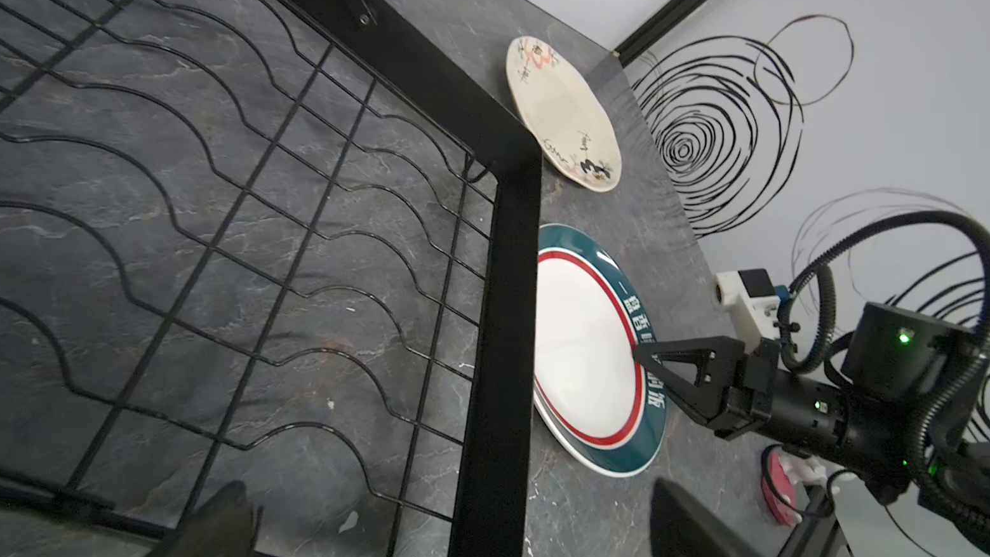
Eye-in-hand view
Must the end effector translate rightward to align with the wavy dividers?
=> no
In the approach direction, what's the distance between the fingertips and the wavy dividers (millimetres)? Reply in plain English.
=> In the pointing direction, the distance still to close between the jaws and the wavy dividers is 137 mm.
